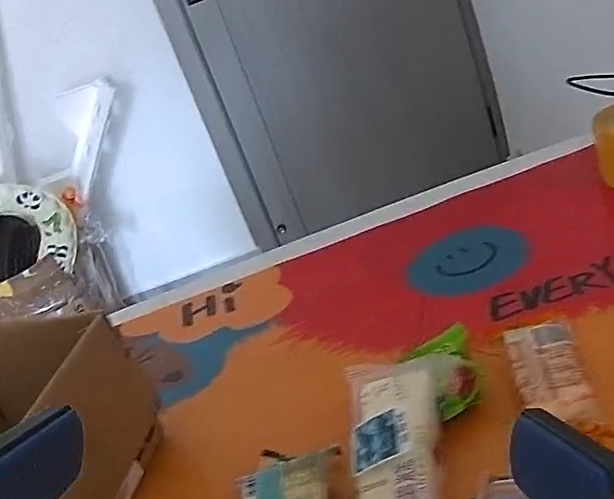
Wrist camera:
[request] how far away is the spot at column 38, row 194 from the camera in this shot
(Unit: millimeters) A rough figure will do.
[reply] 1661
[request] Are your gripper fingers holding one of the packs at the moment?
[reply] No, there is nothing held between my gripper fingers.
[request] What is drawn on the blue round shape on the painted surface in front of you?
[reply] A simple smiley face is drawn on it in dark lines.
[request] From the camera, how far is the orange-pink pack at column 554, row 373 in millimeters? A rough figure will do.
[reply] 332
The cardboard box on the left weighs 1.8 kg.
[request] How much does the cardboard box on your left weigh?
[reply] The cardboard box weighs 1.8 kg.
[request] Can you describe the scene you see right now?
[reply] I'm looking at a brightly painted surface in orange, red and blue, with several packaged items lying on it and a cardboard box on the left. Behind it are a grey door and pale walls, with some clutter at the far left. Two dark blue gripper tips show at the lower edges of my view.
